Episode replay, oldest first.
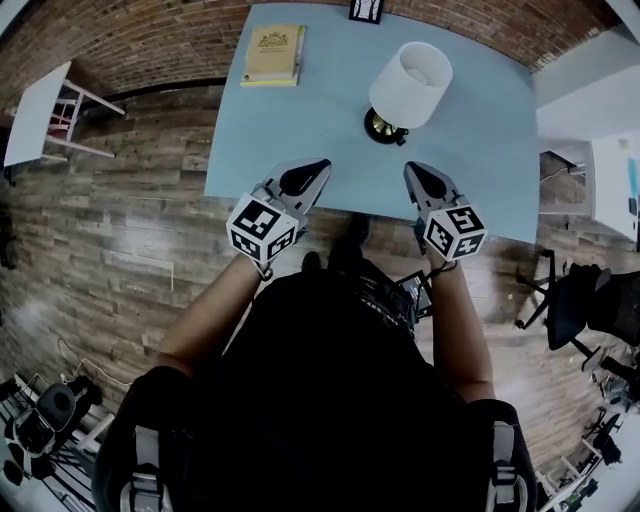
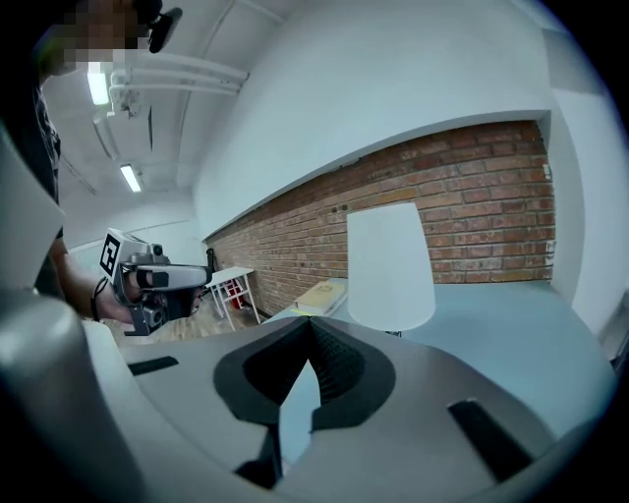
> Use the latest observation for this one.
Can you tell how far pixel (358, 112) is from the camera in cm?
51.8
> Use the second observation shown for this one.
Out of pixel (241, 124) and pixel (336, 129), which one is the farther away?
pixel (241, 124)
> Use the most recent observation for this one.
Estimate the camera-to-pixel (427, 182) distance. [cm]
53.6
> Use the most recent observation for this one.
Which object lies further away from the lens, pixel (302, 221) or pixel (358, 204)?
pixel (302, 221)
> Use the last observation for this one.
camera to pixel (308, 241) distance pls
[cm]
110.2
